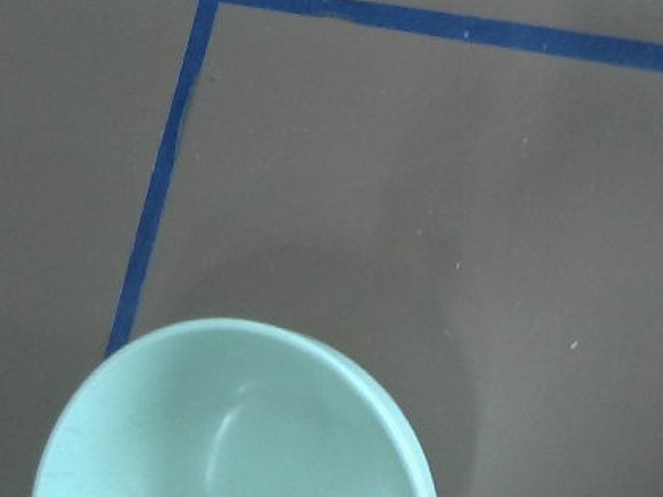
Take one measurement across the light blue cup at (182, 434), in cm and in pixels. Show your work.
Actual size ≈ 12.0 cm
Edge pixels: (52, 434), (414, 434)
Apparent size = 414 − 52 = 362 px
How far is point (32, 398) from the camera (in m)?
0.306
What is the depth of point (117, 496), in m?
0.257
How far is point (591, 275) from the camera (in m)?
0.252
